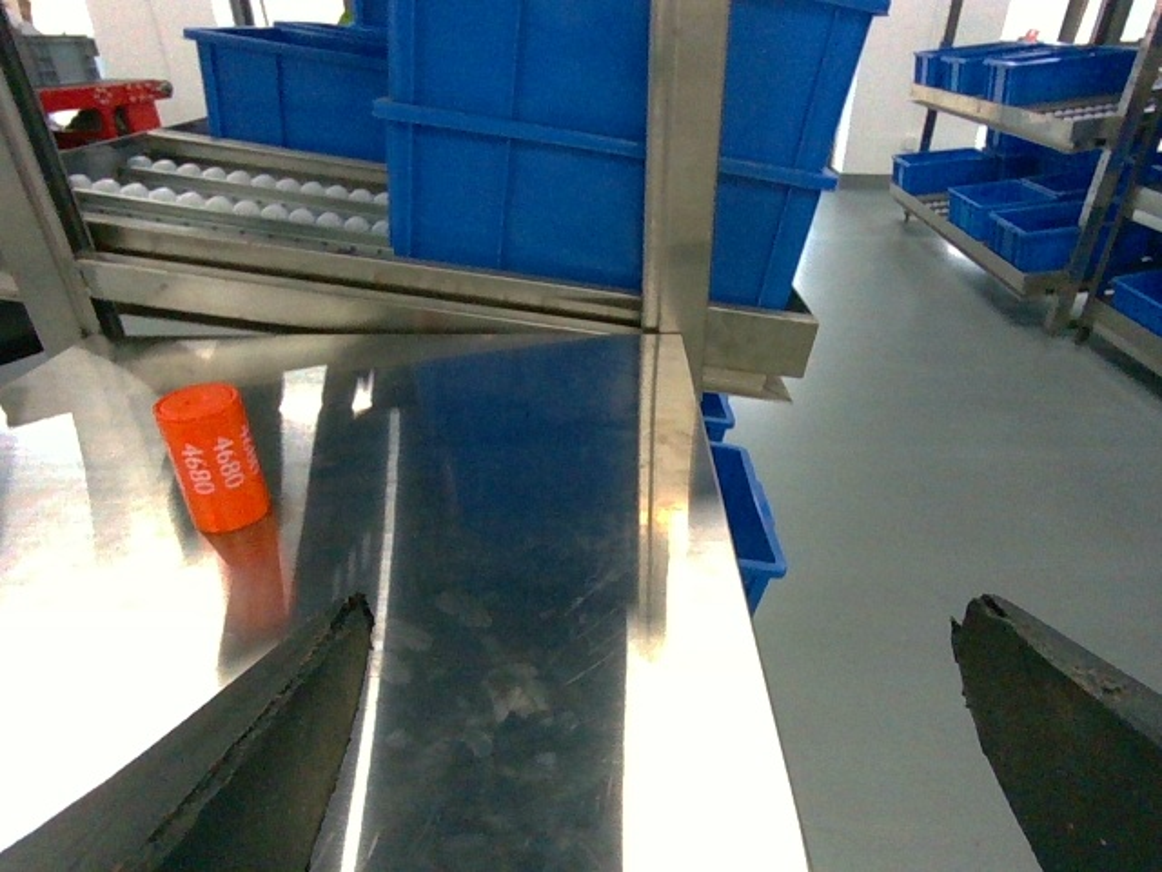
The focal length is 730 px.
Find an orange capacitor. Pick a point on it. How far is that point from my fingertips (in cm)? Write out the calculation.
Where the fingertips would meet: pixel (659, 615), depth ≈ 10.1 cm
Orange capacitor: pixel (204, 426), depth ≈ 42.1 cm
Ahead = object depth - fingertip depth = 42.1 - 10.1 = 32.0 cm
Right of the fingertips ≈ -23.6 cm
Down from the fingertips ≈ -3.7 cm
Straight-line distance = √(ahead² + right² + down²) = √(32.0² + (-23.6)² + (-3.7)²) = 39.9 cm
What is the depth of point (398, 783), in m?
0.307
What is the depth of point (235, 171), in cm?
109.1
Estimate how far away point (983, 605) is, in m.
0.094
